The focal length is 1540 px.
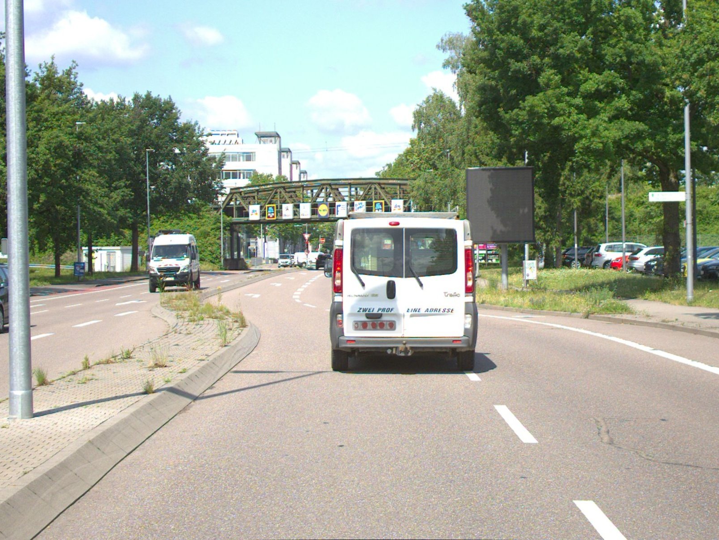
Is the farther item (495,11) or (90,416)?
(495,11)

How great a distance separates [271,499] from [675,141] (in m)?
39.2

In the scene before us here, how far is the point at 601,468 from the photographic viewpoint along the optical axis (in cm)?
1106

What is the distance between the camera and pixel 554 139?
53.0 metres

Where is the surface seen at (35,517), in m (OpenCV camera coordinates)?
(-1.74, 1.32, 8.29)

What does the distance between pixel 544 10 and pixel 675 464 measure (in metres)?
41.7

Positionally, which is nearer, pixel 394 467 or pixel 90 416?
pixel 394 467

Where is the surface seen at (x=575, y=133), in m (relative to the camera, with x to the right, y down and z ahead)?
(6.93, -4.35, 49.38)

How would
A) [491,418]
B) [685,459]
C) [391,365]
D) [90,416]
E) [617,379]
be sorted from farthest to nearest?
[391,365] → [617,379] → [491,418] → [90,416] → [685,459]

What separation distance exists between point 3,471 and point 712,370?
13.2m

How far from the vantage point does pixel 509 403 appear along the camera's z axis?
15893 millimetres

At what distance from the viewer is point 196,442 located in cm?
1237

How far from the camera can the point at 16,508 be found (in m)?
8.33

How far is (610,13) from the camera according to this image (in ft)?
156

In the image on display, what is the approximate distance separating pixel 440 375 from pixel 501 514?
1042 cm

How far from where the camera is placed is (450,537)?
837 cm

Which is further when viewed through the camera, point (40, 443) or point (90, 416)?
point (90, 416)

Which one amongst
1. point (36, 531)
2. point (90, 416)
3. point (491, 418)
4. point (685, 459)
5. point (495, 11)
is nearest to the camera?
point (36, 531)

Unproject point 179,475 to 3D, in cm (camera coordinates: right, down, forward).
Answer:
(-123, 139, 1051)

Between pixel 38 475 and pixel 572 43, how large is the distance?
39.9m

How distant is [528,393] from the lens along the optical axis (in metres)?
17.1

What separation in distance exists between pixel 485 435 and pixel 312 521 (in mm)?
4466

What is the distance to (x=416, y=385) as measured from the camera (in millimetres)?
18036
